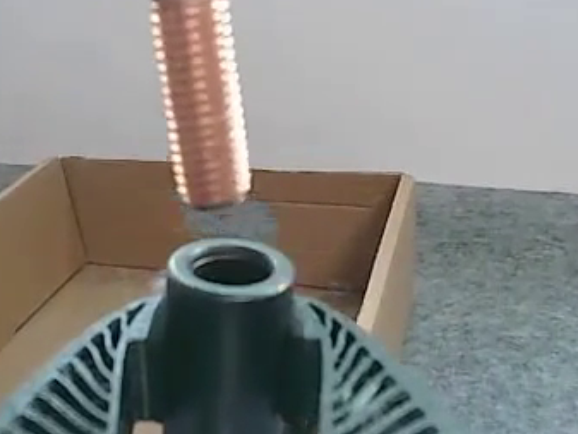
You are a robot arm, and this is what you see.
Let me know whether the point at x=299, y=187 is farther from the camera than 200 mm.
yes

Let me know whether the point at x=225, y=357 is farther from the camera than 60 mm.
yes

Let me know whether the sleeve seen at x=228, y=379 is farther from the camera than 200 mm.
no

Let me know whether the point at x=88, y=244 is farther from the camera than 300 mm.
yes

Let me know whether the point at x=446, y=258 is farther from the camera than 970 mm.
no

